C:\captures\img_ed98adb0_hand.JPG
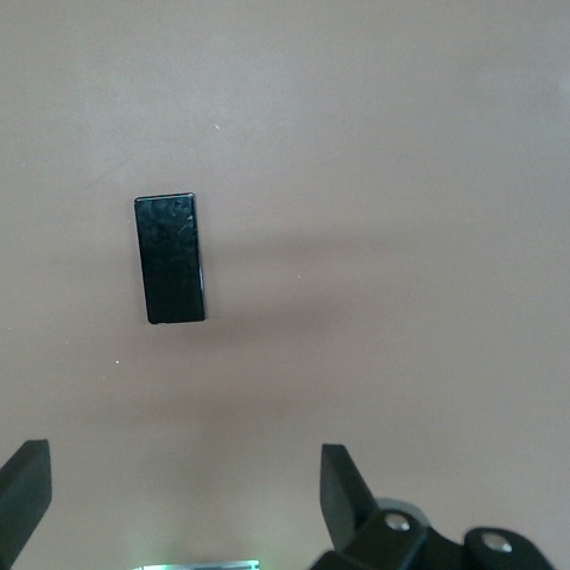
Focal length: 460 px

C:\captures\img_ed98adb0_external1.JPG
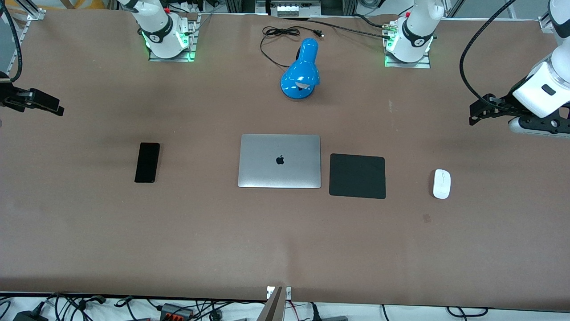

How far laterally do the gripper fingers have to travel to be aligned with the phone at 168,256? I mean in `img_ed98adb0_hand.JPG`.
Left by 4.9 cm.

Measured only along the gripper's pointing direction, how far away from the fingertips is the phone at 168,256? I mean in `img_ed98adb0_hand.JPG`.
Around 40.6 cm.

